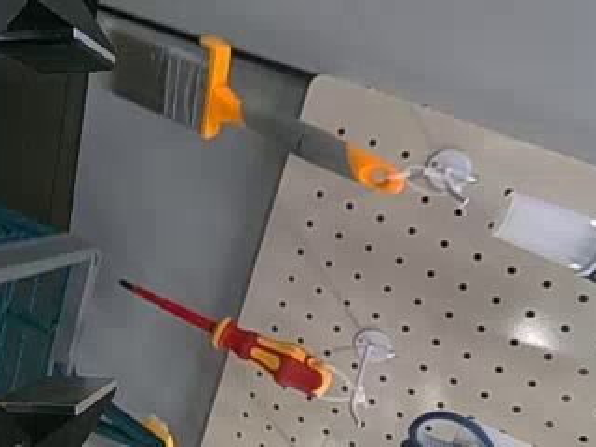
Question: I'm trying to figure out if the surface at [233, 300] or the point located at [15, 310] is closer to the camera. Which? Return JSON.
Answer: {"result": "point located at [15, 310]"}

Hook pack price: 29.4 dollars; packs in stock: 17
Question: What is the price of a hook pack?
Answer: 29.4 dollars

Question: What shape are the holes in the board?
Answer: Round

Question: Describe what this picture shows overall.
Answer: A tilted view shows a pale pegboard with tools hanging from white hooks, set against a grey surface. Two of the tools have brightly coloured handles, and other items are partly visible at the right and bottom edges. Dark gripper fingers and some teal objects appear along the left side.

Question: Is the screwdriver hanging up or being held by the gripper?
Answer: Hanging from a hook

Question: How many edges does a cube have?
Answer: A cube has twelve edges.

